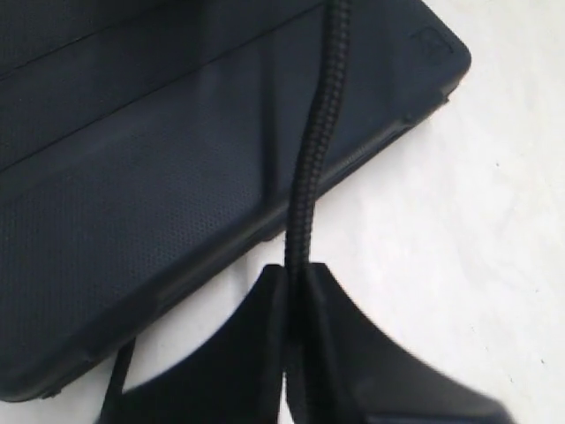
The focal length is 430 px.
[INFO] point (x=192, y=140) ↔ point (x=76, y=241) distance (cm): 5.9
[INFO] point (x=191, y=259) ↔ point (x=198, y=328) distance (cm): 6.5
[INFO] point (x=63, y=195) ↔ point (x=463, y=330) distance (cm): 21.1
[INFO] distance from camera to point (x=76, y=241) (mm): 161
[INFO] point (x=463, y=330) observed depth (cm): 24.1
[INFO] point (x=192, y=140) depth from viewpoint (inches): 7.2
